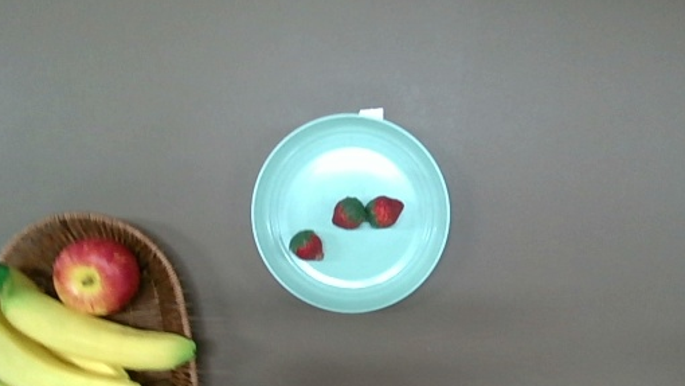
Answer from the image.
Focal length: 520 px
For a two-finger grasp, how wide is the pale green plate? In cm, please. Number only.
19.9
Between the red apple located at (94, 276) and the brown wicker basket located at (167, 304), what's the distance? In cm, please. Number only.
7.9
How far away from the viewer does the brown wicker basket sit? In cm, please. Number only.
54.0
